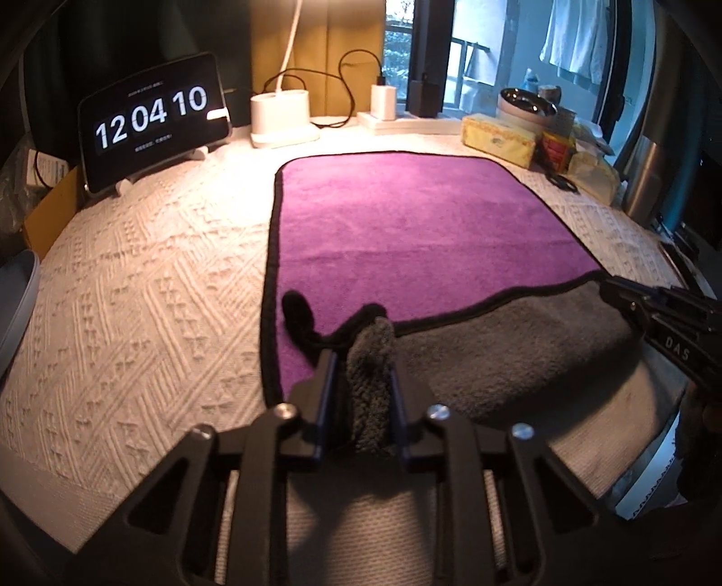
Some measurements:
Along the optical axis, the white woven tablecloth at (135, 280) is offset behind the spot at pixel (372, 311) by 1.5 inches.
In this photo, of the towel at (406, 216) and the spot at pixel (354, 441), the one closer to the camera is the spot at pixel (354, 441).
Along the camera's viewing axis, the spot at pixel (195, 318) is 5.9 inches out.
The spot at pixel (529, 84) is at a depth of 15.0 inches.
In camera coordinates, the spot at pixel (318, 433) has a depth of 2.8 inches.
The towel at (406, 216) lies at a distance from the white woven tablecloth at (135, 280) of about 9.1 inches.
